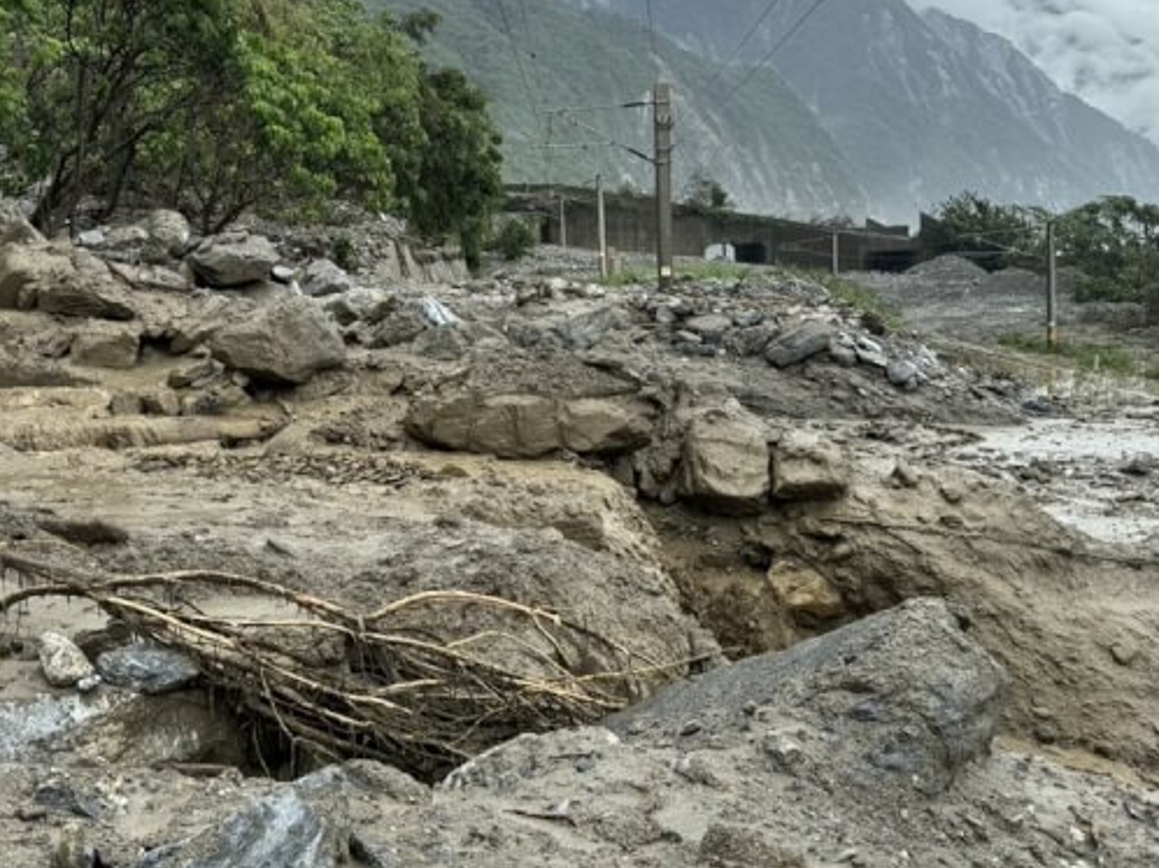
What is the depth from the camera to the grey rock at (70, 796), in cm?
273.0
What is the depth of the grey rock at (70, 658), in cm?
356.6
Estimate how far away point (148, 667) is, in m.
3.572
